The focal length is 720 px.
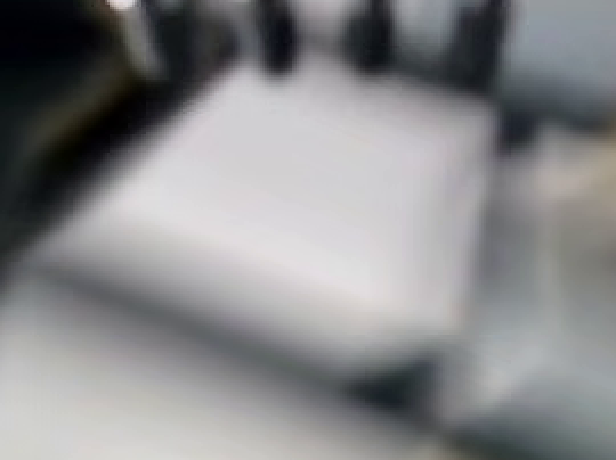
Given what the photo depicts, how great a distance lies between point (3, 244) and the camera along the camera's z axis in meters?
0.101

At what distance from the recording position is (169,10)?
12.0cm

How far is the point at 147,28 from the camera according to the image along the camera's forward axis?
0.384 ft

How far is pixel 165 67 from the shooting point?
0.408 feet

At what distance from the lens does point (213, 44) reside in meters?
0.164

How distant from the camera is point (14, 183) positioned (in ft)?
0.306
